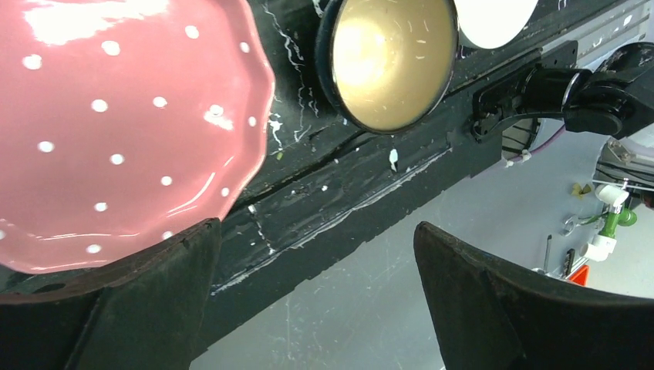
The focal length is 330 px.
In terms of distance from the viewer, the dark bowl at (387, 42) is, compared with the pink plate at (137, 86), farther.
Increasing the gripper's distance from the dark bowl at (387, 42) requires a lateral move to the left.
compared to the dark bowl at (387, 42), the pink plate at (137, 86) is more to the left in this shot.
